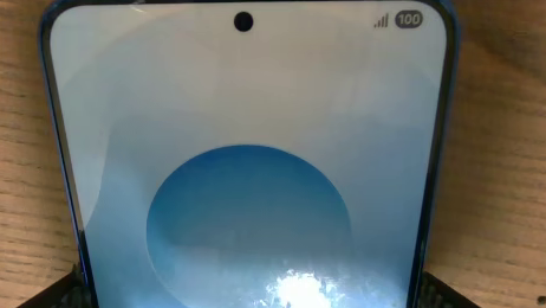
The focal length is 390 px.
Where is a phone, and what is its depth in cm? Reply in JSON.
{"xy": [248, 101], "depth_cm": 7.3}
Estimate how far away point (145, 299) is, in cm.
8.9
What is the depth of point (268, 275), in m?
0.086
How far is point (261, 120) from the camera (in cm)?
7.4
